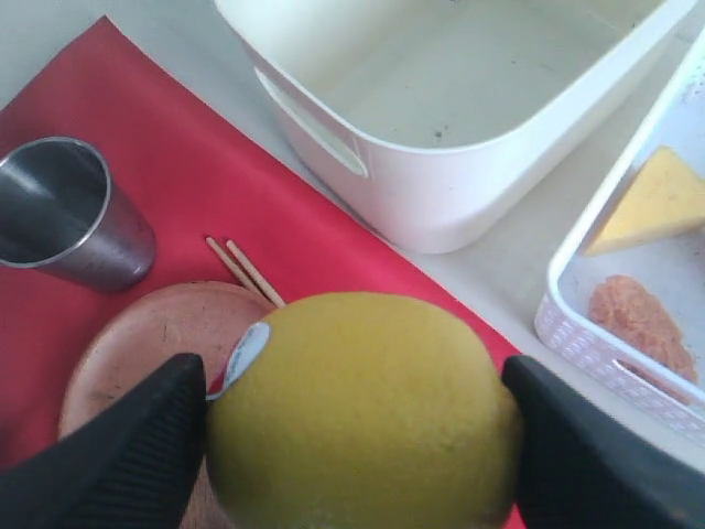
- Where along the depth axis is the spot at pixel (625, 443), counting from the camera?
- Somewhere near 82 mm.
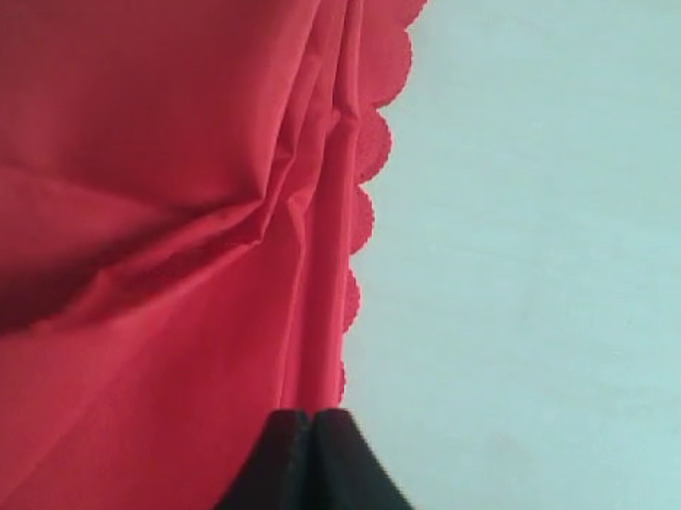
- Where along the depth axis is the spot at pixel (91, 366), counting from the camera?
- Somewhere near 275 mm.
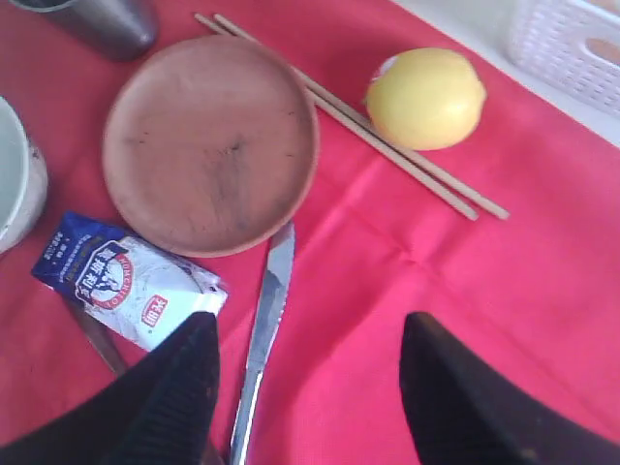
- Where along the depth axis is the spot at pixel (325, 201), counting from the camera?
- Somewhere near 309 mm.
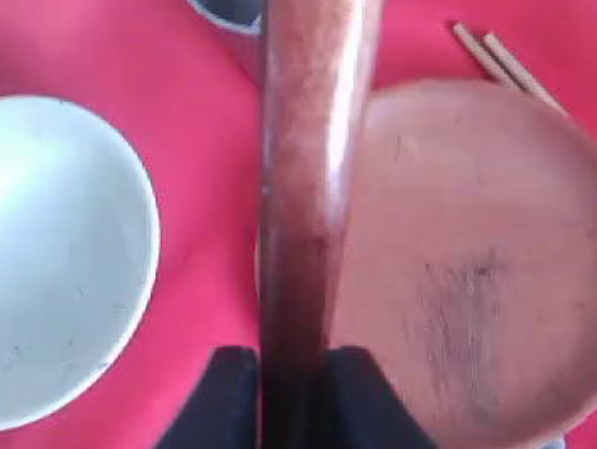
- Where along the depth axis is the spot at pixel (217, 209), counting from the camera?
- Somewhere near 366 mm.
